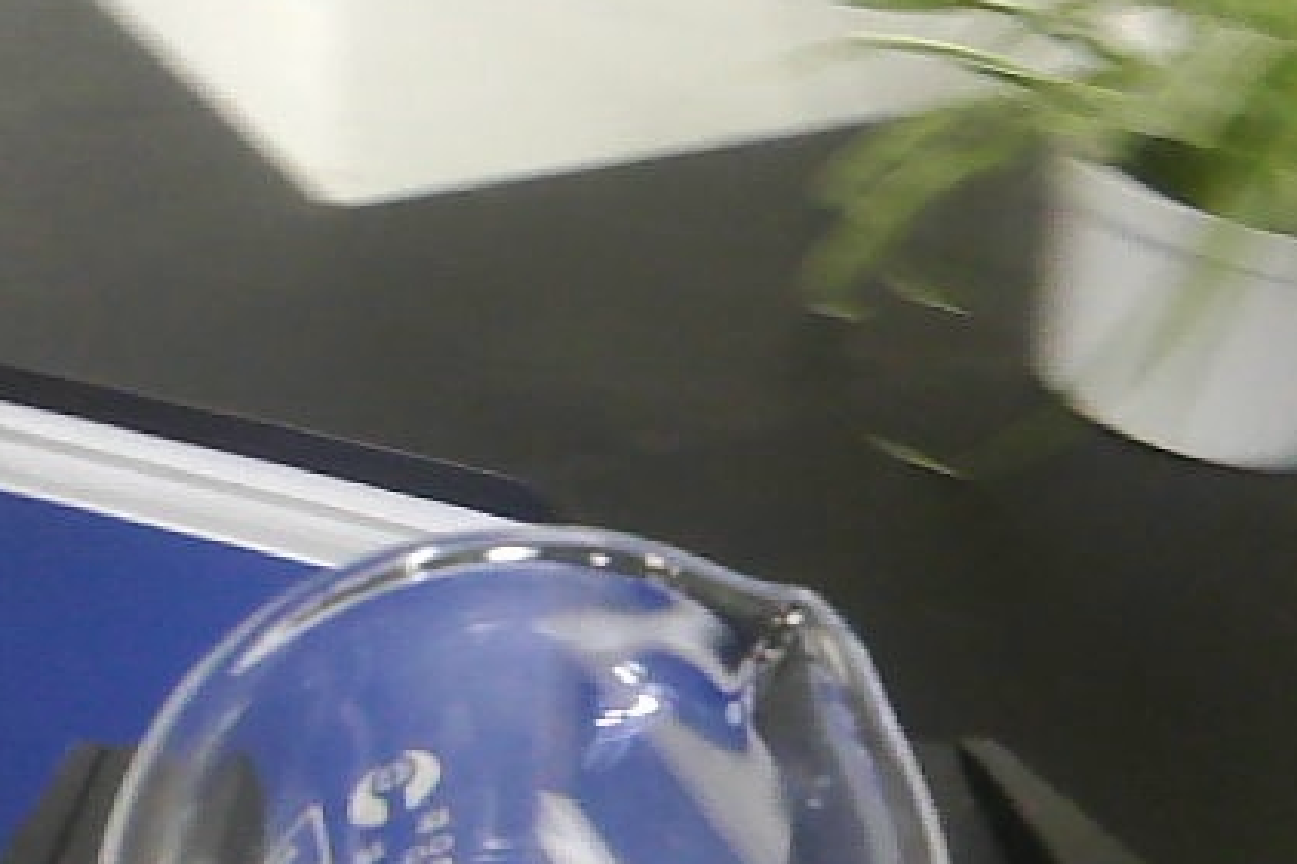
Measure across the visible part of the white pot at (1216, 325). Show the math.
Real size ≈ 11.0 cm
Opposite edges: (1182, 454), (1243, 228)
Apparent size = sqrt((1243 - 1182)^2 + (454 - 228)^2) = 234 px
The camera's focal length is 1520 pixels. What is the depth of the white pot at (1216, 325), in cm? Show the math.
Depth = focal length * real size / apparent size = 1520 * 11.0 / 234 = 71.5 cm
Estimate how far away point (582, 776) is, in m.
0.129
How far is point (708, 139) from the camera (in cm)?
99.9
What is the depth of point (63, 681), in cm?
86.8
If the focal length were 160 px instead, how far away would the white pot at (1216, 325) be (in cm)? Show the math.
Depth = focal length * real size / apparent size = 160 * 11.0 / 234 = 7.5 cm
